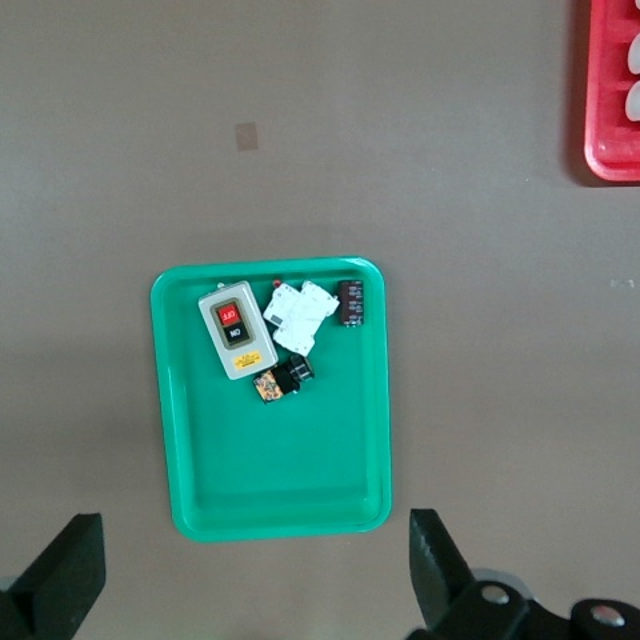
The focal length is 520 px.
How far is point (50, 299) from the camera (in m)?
0.604
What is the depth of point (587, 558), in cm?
67.0
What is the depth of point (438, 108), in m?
0.579
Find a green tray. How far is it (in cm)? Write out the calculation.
Position in the image: (298, 466)
Edges: (265, 262), (283, 535)
Size in pixels = sqrt((283 - 265)^2 + (535 - 262)^2) = 274 px
Actual size ≈ 32.8 cm
Distance = focal length * actual size / size in pixels = 520 * 32.8 / 274 = 62.2 cm
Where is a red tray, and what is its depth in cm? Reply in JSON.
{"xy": [624, 152], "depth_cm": 58.5}
